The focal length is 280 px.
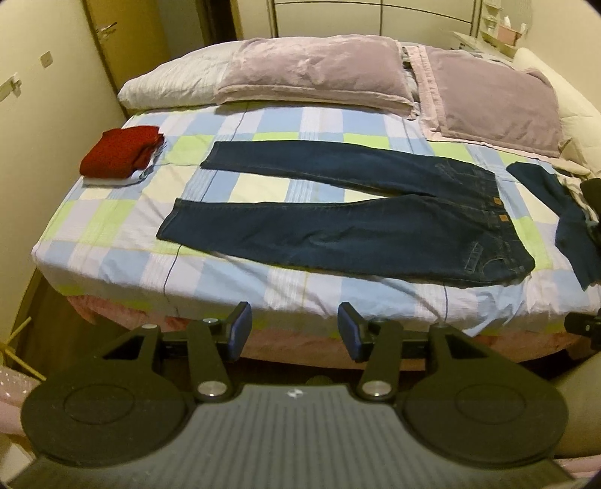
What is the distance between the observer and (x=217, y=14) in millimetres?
2411

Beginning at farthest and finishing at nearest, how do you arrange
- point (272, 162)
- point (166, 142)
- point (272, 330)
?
1. point (166, 142)
2. point (272, 162)
3. point (272, 330)

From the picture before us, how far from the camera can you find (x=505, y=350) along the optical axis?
580 millimetres

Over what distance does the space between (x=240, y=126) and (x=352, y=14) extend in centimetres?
173.8

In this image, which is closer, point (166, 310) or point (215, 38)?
point (166, 310)

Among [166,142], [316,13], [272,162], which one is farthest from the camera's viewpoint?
[316,13]

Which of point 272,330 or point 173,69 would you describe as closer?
point 272,330

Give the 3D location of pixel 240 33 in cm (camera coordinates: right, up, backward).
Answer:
(-46.2, 176.1, -187.8)

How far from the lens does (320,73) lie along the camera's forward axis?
34.74 inches

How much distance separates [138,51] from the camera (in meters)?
1.591

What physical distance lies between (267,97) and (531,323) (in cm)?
108.6

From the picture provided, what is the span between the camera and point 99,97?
1.466 metres

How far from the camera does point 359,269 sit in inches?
21.05

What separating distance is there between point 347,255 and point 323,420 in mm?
514

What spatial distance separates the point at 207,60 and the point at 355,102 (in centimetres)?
72.9

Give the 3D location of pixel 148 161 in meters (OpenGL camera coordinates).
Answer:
(-0.470, 0.256, -0.792)

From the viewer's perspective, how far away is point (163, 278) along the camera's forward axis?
567 millimetres

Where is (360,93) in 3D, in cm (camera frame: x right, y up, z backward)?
(22.9, 52.7, -88.6)

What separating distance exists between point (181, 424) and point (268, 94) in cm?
105.9

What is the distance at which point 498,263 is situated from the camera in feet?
1.668

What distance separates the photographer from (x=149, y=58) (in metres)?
1.745

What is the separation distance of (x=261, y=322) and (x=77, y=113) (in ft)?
6.185
